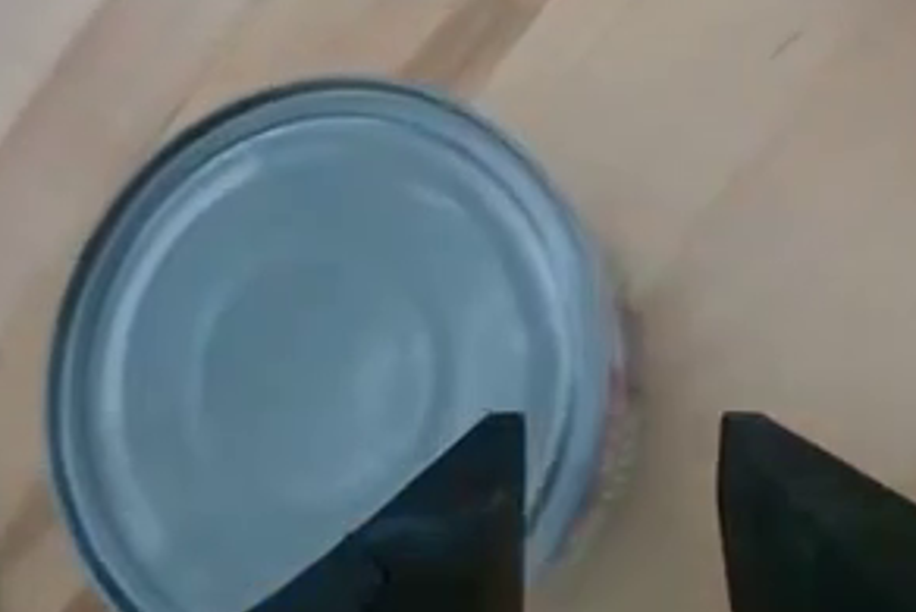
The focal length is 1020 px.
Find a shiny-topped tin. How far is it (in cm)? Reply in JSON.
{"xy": [343, 287], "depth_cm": 12.8}
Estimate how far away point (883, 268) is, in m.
0.142
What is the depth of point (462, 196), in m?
0.125
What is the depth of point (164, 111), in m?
0.179
